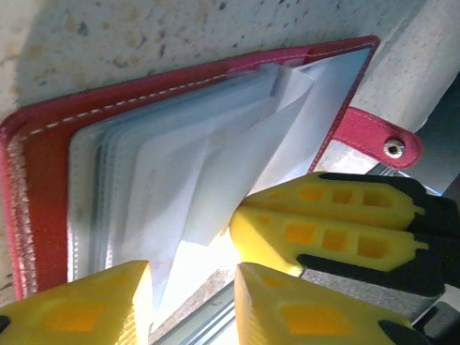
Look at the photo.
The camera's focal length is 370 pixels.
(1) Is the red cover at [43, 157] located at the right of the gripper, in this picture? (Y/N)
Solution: N
